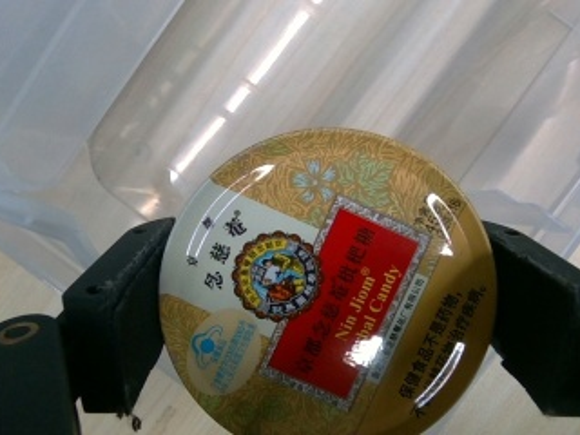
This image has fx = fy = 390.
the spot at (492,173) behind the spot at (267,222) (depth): 130 millimetres
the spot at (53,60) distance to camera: 209 millimetres
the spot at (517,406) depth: 211 millimetres
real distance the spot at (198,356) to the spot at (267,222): 31 millimetres
